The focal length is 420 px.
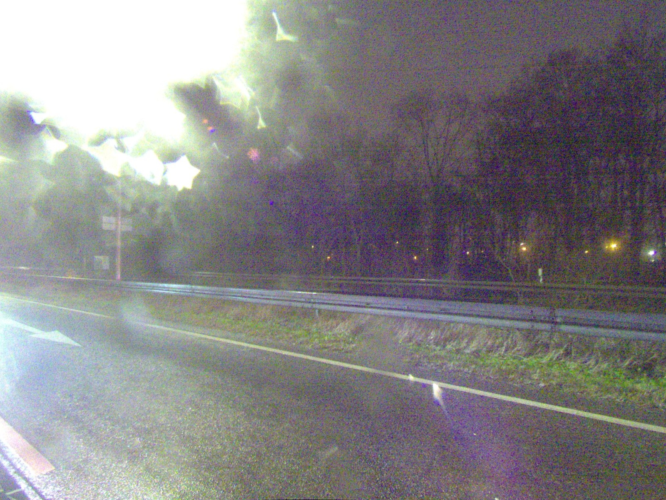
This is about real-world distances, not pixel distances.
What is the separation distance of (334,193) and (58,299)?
15153mm

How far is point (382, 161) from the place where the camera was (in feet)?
82.9

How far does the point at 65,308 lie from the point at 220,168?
2859 centimetres

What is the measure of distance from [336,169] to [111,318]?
1686cm

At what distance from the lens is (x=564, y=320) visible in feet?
17.4

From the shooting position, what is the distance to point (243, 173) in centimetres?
4661

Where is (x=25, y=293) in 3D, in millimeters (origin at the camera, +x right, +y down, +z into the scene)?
(-12797, 1770, 16612)

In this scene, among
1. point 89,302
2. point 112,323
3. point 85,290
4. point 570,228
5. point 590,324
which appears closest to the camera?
point 590,324

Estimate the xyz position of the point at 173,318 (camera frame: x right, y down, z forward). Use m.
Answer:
(-3.69, 1.54, 9.43)

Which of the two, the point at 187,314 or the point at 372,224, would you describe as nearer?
the point at 187,314

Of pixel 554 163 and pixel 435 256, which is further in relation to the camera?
pixel 554 163

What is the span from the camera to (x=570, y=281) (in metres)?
17.3

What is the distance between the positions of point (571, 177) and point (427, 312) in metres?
22.4

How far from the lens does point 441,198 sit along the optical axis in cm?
4051

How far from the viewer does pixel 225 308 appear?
9.56 metres

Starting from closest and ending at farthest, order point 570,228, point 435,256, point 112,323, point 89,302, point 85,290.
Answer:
point 112,323 < point 89,302 < point 85,290 < point 435,256 < point 570,228

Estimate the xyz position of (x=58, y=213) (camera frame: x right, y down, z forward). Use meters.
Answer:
(-41.77, -5.39, 60.86)

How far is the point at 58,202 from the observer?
61.6m

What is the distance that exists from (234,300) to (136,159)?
148 feet

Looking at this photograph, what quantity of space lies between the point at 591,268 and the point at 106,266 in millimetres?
38961

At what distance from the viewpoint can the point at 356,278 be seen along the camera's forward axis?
23887 millimetres

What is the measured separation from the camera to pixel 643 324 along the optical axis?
486 cm

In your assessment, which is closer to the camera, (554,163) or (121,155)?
(121,155)
